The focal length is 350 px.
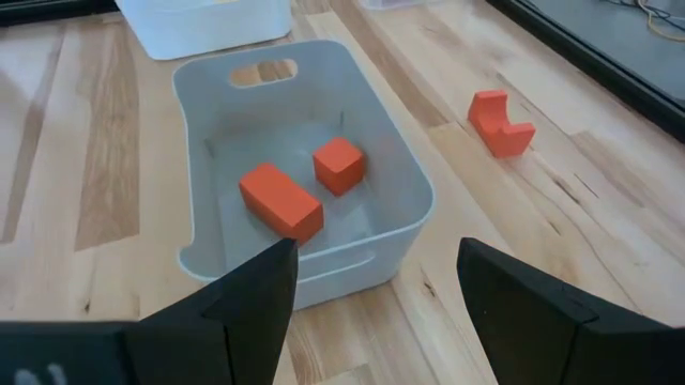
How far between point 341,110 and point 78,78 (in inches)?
12.21

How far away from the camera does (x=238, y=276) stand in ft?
0.255

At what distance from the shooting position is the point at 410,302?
234 mm

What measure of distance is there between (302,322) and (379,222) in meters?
0.092

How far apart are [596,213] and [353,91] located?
0.221 m

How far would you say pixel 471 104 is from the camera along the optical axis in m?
0.339

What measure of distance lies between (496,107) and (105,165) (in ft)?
1.191

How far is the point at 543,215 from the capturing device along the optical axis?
278mm

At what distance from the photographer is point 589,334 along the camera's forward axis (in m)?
0.055

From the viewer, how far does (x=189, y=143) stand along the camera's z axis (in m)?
0.250

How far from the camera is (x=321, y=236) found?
26.2cm

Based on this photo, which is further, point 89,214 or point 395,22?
point 395,22

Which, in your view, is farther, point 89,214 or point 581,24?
point 581,24

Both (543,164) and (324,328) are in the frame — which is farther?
(543,164)

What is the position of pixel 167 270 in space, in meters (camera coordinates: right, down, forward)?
(-0.129, 0.054, 0.247)

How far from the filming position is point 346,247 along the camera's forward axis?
168 mm

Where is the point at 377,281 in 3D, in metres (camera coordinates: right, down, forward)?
(0.020, 0.058, 0.229)
